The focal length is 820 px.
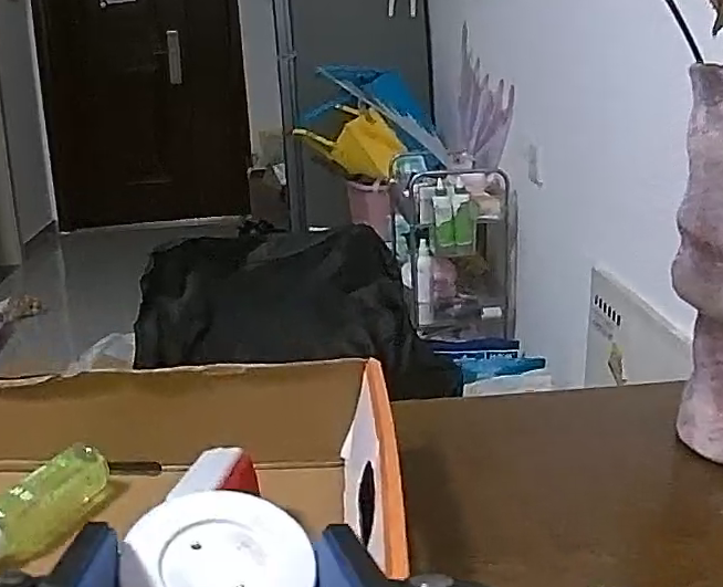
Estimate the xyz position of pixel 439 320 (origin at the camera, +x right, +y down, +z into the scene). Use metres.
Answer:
(0.202, 0.067, 2.130)

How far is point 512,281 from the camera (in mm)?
2081

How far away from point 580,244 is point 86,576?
5.125 ft

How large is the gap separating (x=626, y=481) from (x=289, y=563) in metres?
0.396

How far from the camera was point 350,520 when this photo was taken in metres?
0.436

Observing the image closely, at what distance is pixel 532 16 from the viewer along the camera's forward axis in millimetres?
1748

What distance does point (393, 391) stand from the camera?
1437mm

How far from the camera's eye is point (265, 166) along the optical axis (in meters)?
4.647

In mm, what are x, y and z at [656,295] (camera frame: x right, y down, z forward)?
(471, -2, 1255)

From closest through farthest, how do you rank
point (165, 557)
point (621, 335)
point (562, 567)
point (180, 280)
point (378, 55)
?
1. point (165, 557)
2. point (562, 567)
3. point (621, 335)
4. point (180, 280)
5. point (378, 55)

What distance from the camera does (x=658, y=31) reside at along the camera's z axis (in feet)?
3.786

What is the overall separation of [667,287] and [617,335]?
19.6cm

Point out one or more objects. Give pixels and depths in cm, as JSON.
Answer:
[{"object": "white round disc", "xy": [221, 586], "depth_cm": 12.6}, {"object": "brown table", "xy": [547, 492], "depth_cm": 47.2}, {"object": "green spray bottle", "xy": [40, 501], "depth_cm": 41.5}]

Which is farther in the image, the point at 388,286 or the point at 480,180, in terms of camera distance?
the point at 480,180

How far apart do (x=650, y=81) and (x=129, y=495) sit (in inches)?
41.35

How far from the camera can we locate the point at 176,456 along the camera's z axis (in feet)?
1.637

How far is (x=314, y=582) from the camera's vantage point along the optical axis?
0.129m

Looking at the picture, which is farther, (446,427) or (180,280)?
(180,280)
